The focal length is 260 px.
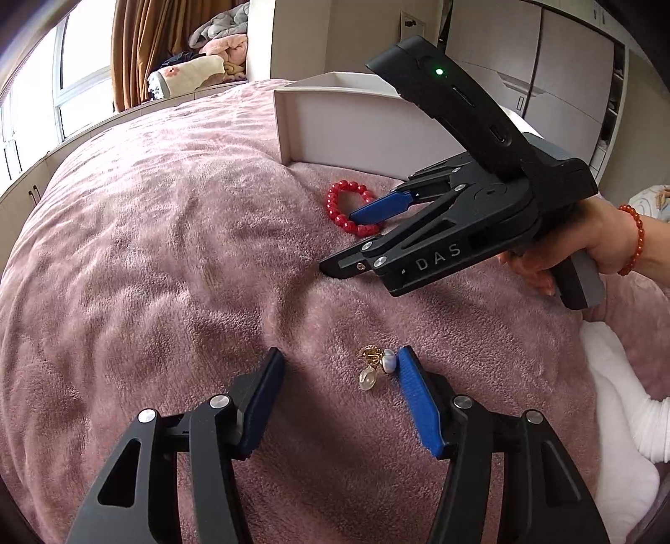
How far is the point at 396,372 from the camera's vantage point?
0.117 m

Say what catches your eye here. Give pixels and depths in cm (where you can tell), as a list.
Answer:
- white box (356, 121): 22.2 cm
- white cloth (620, 419)

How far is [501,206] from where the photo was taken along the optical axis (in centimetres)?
8.4

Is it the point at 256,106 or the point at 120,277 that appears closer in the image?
the point at 120,277

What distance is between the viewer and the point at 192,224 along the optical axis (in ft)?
0.558

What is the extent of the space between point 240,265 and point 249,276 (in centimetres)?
1.2

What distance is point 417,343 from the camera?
0.430 feet

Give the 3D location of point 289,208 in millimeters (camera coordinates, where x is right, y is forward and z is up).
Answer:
(-39, 198, 65)

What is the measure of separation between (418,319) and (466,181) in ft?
0.269

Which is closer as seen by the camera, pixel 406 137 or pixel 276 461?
pixel 276 461

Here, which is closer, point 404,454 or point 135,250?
point 404,454

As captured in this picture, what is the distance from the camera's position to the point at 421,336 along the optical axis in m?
0.134

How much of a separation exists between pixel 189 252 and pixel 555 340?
0.883ft

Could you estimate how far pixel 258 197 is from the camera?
20.4 centimetres

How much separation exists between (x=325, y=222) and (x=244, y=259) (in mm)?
70

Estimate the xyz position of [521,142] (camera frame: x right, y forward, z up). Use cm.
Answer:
(7.8, 7.5, 6.2)

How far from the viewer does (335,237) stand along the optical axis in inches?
7.19

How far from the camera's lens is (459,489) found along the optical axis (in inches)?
1.55
